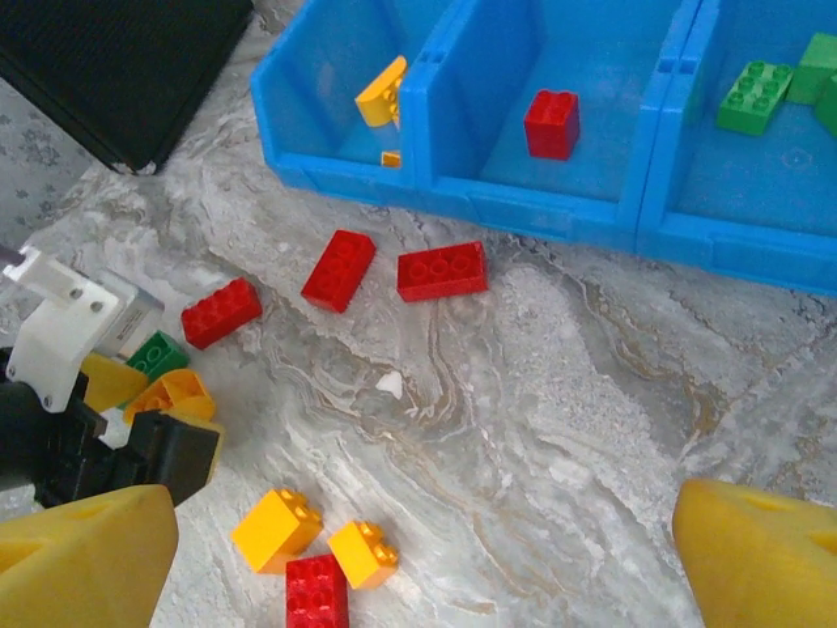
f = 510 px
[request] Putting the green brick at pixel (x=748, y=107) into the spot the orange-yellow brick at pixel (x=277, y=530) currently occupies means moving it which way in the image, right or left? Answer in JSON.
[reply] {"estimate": "left"}
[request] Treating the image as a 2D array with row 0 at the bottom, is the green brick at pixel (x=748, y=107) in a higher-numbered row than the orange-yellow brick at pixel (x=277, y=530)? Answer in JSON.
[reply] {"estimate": "yes"}
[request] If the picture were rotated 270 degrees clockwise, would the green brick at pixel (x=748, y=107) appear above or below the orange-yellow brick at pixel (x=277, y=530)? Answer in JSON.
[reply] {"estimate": "above"}
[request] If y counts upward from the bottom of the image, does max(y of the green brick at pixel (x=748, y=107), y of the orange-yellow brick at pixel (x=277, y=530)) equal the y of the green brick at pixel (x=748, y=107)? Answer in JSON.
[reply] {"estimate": "yes"}
